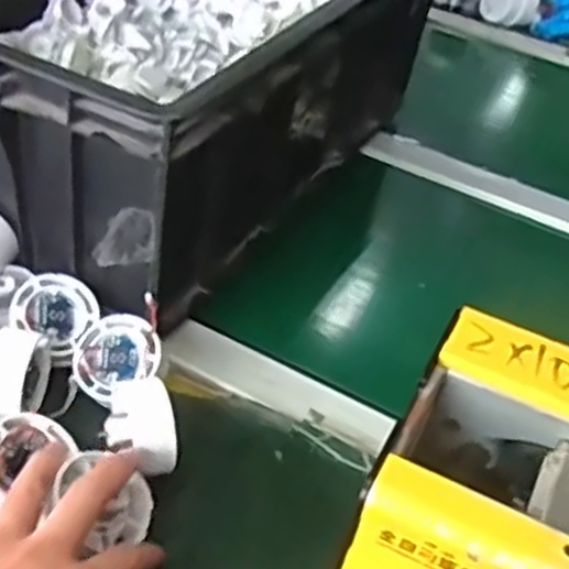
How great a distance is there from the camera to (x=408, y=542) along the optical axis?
302 millimetres

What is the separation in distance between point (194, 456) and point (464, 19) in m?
0.805

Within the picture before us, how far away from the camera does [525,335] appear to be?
1.227ft

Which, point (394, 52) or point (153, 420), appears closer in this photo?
point (153, 420)

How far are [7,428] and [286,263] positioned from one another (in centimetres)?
35.8

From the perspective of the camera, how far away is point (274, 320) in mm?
772

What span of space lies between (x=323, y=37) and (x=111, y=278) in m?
0.223

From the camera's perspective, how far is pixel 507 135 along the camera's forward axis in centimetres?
117.5

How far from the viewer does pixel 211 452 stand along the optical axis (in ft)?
1.599

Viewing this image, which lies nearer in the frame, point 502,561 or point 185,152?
point 502,561

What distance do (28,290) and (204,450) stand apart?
0.493 feet

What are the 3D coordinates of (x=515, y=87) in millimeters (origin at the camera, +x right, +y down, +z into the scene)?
(299, -255, 1145)

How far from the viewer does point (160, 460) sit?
441 mm

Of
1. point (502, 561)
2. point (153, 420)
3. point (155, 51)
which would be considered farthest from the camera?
point (155, 51)

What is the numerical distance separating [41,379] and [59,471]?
4.26 inches

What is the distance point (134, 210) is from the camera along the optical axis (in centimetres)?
49.5

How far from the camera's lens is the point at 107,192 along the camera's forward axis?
494 millimetres

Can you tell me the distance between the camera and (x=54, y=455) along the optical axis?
40.5cm

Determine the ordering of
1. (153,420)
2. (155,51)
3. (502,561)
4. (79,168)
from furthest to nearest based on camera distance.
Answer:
(155,51)
(79,168)
(153,420)
(502,561)

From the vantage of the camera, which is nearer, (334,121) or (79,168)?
(79,168)

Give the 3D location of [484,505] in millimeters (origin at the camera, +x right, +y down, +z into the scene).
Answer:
(69, 77, 294)

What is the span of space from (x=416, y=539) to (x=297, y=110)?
40.6 centimetres

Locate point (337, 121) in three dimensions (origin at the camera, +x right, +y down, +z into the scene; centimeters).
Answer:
(4.4, -13.9, 74.2)
